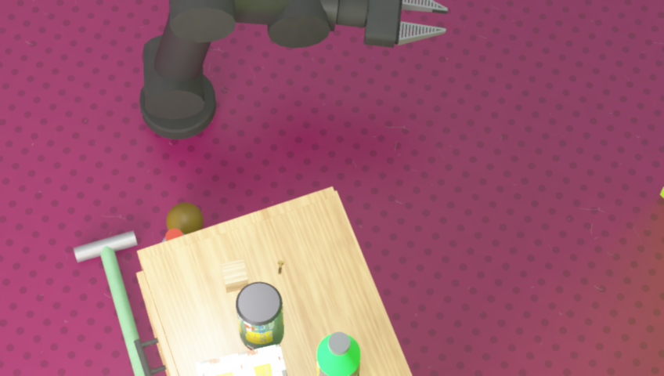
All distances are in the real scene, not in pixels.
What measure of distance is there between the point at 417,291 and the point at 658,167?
514mm

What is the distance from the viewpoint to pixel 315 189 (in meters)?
2.771

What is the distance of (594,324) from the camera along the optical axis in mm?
2661

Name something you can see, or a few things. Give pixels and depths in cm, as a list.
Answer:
- bottle (338, 356): 207.1 cm
- ball (185, 218): 267.3 cm

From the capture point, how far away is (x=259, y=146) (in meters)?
2.808

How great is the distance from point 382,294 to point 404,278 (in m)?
0.050

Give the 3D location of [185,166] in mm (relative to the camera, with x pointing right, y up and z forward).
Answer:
(-270, 40, 2790)

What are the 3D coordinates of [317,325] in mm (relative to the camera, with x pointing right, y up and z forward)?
(-21, -203, 2233)

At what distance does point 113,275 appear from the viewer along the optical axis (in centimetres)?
266.8

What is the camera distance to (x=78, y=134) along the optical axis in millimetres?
2817

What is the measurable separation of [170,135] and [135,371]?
460 mm

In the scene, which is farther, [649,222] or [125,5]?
[125,5]

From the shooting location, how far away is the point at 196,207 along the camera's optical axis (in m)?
2.697

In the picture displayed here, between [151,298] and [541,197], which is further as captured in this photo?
[541,197]

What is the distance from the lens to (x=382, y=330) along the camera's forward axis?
2230 mm

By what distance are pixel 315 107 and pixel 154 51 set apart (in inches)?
12.98

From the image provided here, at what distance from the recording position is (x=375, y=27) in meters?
2.602

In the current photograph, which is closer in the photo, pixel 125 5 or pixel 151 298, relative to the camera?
pixel 151 298
